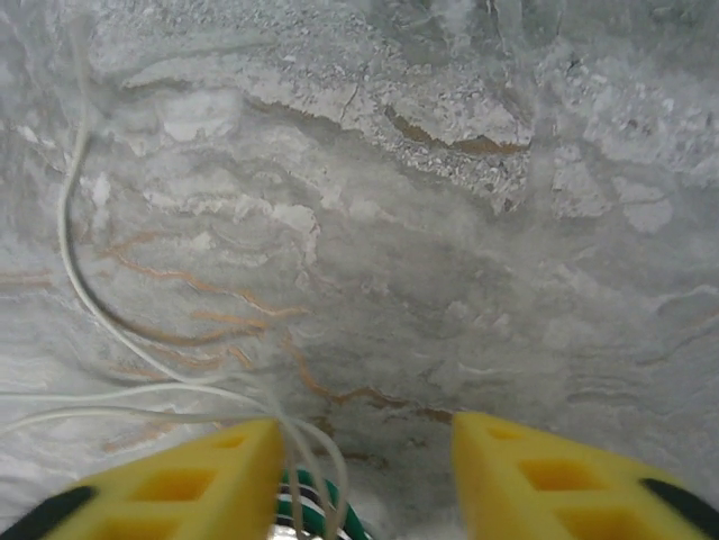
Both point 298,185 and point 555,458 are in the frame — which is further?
point 298,185

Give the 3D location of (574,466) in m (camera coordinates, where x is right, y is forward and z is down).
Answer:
(0.034, 0.070, 0.031)

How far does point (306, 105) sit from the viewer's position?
125 millimetres

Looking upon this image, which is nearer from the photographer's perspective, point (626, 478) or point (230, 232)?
point (626, 478)

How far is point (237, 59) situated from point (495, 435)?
12.1 centimetres

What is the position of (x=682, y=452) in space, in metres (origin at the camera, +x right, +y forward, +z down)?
(0.078, 0.106, 0.044)

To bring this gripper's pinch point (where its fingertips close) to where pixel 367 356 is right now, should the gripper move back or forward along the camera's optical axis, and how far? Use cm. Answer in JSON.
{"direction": "forward", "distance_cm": 2.3}

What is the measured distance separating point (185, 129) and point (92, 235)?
0.042 metres

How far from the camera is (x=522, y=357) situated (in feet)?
0.368

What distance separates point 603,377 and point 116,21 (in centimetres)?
17.3

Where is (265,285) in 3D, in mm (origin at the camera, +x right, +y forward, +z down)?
(-26, 121, 4)

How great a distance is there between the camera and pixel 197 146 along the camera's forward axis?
12.7 centimetres

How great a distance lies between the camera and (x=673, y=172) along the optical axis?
4.41 inches

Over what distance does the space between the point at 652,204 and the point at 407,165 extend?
6.4cm

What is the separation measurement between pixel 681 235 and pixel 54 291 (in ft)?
0.569

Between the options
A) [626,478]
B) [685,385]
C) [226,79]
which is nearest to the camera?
[626,478]

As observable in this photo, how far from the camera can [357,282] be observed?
0.118m

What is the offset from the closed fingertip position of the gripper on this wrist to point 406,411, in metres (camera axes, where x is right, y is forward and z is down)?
(0.011, 0.021, 0.001)

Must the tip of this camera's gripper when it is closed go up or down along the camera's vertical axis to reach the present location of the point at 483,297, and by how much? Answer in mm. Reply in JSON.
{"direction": "up", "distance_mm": 28}

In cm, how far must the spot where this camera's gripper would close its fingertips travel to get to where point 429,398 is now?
2.7

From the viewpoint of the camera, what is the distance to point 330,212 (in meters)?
0.121

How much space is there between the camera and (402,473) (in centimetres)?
11.3

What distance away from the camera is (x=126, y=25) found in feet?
0.437

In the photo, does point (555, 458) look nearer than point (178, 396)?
Yes

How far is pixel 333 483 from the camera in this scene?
11.5cm

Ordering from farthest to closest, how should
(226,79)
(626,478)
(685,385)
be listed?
(226,79), (685,385), (626,478)

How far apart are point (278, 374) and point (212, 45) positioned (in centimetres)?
9.8
